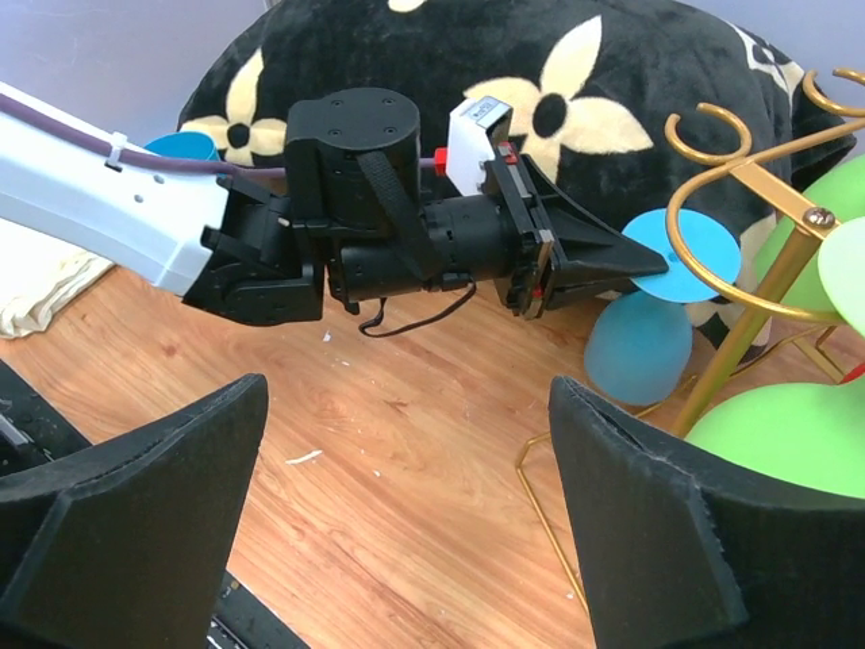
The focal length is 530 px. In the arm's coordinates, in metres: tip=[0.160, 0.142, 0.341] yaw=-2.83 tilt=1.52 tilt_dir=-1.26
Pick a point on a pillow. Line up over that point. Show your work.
Pillow: at (592, 73)
Going straight down, the gripper lands at: (444, 601)
Gap right in the picture: about 0.138 m
Gap up in the picture: about 0.350 m
Picture right, in the arm's axes = (cos(yaw), sin(yaw)) = (cos(-2.83), sin(-2.83)) = (-0.952, -0.307)
Picture up, in the arm's axes = (-sin(yaw), cos(yaw)) = (0.307, -0.952)
Move = gap right * picture right + gap up * picture up = 0.138 * (-0.952, -0.307) + 0.350 * (0.307, -0.952) = (-0.024, -0.376) m
Goal = tip + move = (0.160, 0.142) + (-0.024, -0.376) = (0.136, -0.234) m
Distance to move = sqrt((-0.024)^2 + (-0.376)^2) = 0.377 m
Lined up already (within 0.02 m)? 0.377 >= 0.02, so no
